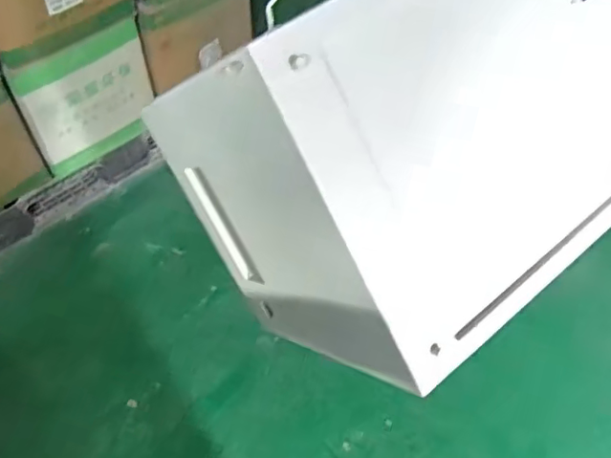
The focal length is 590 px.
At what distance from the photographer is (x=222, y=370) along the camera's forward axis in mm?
1491

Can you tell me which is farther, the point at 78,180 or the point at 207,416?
the point at 78,180

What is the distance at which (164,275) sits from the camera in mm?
1639

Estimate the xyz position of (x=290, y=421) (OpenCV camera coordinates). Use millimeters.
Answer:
(-42, 483, 1462)

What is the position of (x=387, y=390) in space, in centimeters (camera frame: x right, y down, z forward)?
(19.7, 39.8, 145.5)

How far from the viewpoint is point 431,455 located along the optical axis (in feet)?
4.517

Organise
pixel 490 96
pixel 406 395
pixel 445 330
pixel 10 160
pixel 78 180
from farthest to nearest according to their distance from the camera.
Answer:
pixel 78 180 → pixel 10 160 → pixel 406 395 → pixel 490 96 → pixel 445 330

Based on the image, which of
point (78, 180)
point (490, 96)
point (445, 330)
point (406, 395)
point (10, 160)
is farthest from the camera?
point (78, 180)

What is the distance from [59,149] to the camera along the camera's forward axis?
1676mm

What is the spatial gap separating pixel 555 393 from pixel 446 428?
0.313 meters

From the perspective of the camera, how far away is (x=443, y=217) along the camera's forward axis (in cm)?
51.1

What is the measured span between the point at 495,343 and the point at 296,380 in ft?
1.737

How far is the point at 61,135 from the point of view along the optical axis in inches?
65.19

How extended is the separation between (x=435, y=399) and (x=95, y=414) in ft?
2.816

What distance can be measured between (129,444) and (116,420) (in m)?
0.075

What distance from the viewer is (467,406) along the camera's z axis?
1472 mm

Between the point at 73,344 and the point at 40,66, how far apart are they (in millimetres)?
758

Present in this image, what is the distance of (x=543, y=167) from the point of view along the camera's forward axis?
22.99 inches

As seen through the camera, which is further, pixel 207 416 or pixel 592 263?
pixel 592 263

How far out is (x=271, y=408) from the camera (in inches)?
57.74

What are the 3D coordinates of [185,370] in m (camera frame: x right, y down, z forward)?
(-0.311, 0.363, 1.473)

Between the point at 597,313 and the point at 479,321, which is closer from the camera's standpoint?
the point at 479,321

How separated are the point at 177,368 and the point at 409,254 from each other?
1.120 meters
